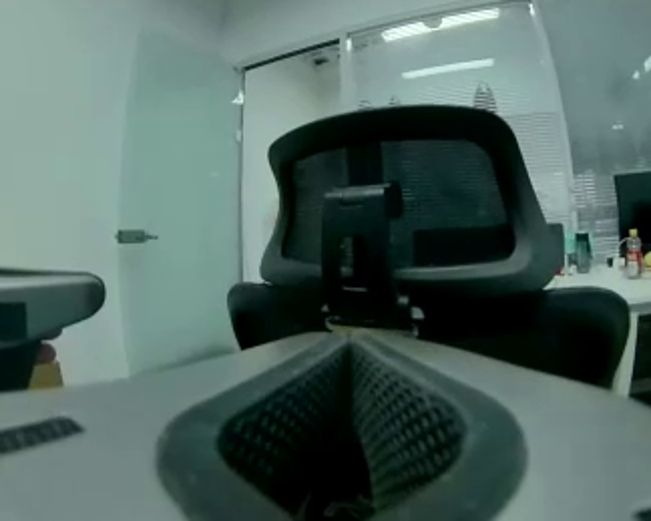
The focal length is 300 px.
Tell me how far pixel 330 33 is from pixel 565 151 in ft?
5.693

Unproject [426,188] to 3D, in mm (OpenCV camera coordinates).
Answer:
(96, -66, 272)

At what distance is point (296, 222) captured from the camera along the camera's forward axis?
1.240 ft

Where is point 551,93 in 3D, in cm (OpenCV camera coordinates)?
(128.7, -87.1, 127.1)

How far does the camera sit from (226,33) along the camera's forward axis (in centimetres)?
214.9

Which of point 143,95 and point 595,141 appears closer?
point 595,141

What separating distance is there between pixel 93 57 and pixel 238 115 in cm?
115.3

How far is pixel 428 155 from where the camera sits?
0.263 m

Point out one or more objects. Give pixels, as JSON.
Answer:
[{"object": "chair", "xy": [400, 202]}]

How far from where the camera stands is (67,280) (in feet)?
0.513

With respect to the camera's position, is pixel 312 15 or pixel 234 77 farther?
pixel 234 77

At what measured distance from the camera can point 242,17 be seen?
2061 mm

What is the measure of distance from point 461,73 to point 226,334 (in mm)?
2434

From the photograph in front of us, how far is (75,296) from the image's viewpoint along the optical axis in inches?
6.21

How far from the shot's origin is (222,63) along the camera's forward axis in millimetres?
2021

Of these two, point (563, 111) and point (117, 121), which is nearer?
point (563, 111)

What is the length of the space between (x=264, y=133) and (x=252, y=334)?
2.150m

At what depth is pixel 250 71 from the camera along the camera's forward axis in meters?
2.147
